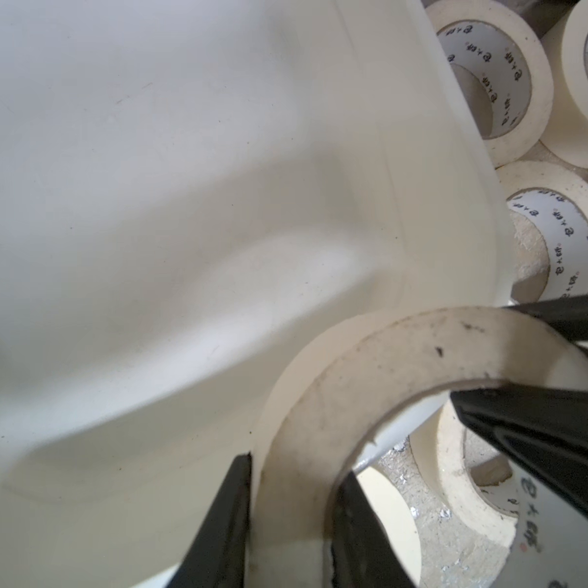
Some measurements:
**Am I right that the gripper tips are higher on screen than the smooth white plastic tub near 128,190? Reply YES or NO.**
NO

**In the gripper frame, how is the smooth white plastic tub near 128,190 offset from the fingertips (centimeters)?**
Left: 11.2 centimeters, then up: 4.2 centimeters, then forward: 16.6 centimeters

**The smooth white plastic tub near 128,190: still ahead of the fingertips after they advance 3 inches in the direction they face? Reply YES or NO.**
YES

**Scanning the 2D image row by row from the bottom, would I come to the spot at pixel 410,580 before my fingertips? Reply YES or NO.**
YES

